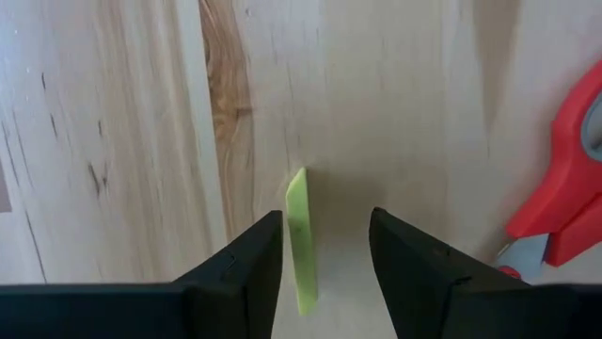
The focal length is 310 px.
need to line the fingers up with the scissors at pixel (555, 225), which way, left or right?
right

